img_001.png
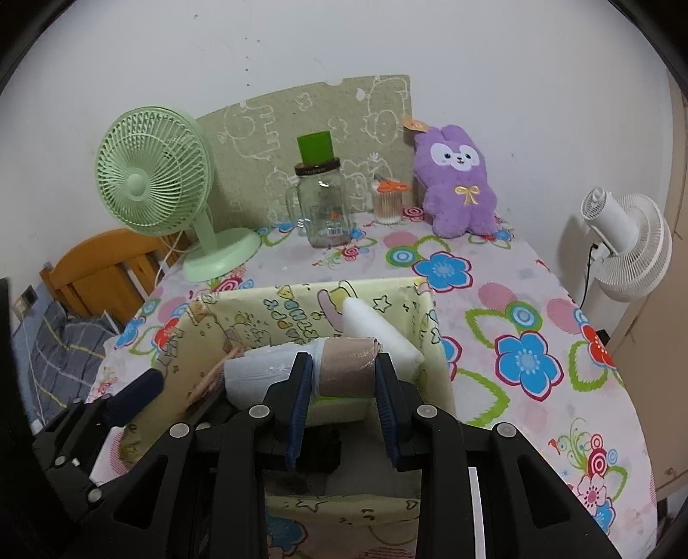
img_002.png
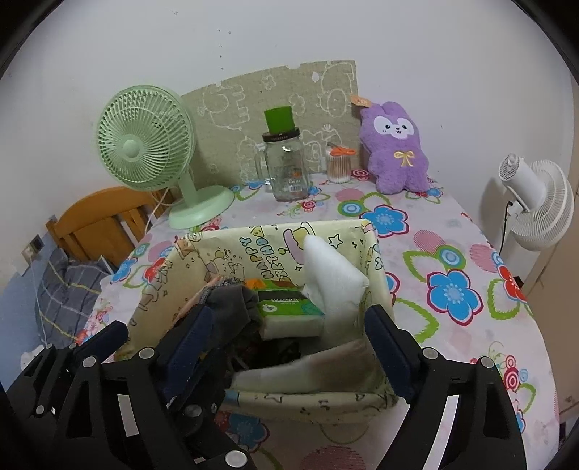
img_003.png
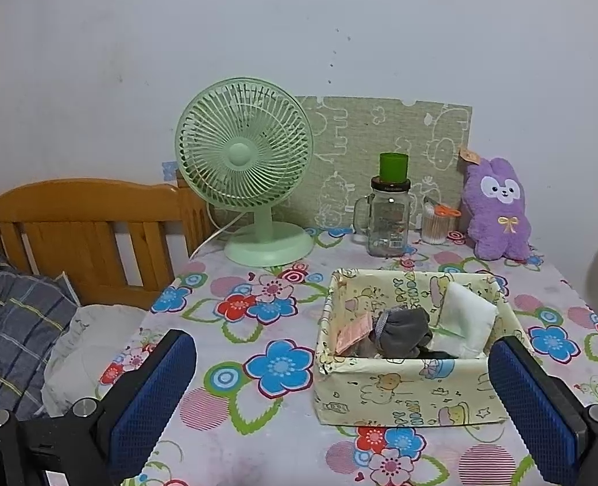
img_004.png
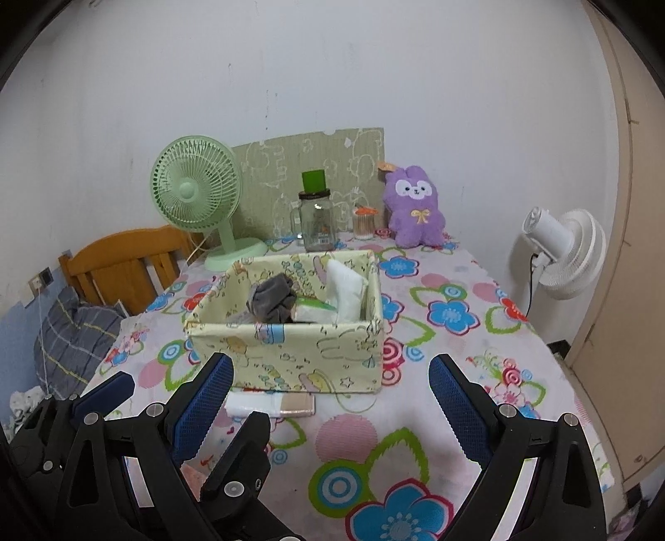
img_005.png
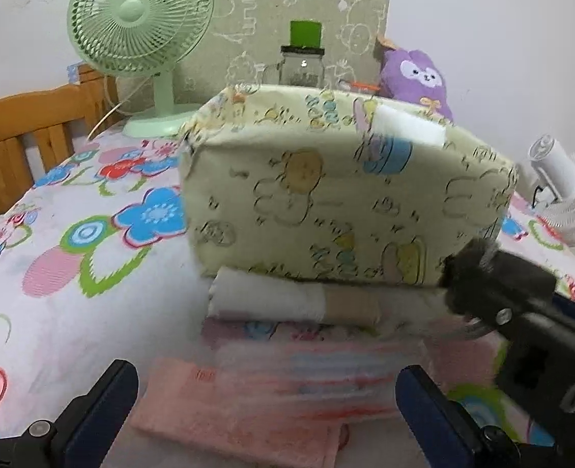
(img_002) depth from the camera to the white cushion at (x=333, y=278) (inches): 6
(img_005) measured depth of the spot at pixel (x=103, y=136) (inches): 19
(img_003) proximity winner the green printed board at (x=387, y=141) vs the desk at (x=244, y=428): desk
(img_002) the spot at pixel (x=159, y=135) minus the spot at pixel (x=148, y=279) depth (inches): -2
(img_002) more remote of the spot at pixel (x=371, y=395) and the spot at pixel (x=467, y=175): spot at pixel (x=467, y=175)
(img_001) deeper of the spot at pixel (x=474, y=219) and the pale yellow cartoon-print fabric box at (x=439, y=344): spot at pixel (x=474, y=219)
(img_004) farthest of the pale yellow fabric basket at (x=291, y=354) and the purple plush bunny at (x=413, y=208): purple plush bunny
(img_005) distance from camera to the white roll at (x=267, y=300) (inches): 6
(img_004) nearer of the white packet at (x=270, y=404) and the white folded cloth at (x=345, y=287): white packet
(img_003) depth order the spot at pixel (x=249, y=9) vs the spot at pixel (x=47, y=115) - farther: spot at pixel (x=47, y=115)
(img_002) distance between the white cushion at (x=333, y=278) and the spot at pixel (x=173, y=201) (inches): 24
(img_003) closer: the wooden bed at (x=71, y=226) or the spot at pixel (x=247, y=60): spot at pixel (x=247, y=60)
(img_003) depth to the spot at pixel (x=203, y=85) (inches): 27
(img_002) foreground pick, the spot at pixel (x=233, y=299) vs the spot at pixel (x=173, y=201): spot at pixel (x=233, y=299)
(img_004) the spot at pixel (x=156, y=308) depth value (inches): 18
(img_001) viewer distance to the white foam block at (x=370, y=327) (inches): 6
